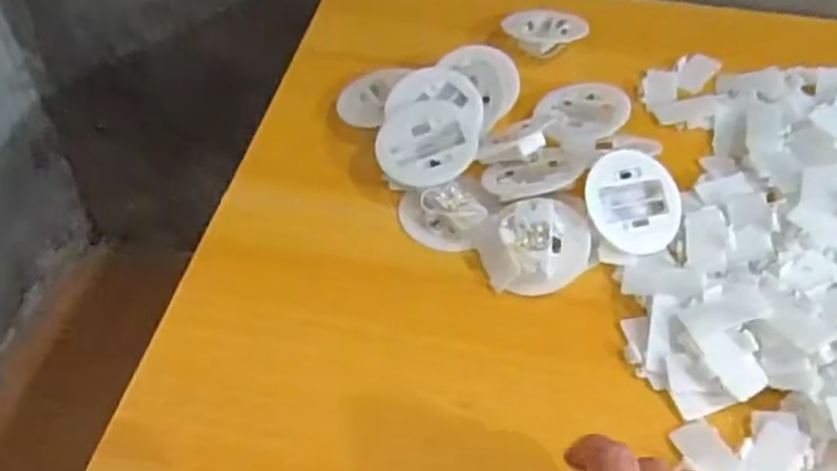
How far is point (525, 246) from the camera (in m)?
0.492
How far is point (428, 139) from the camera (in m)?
0.541
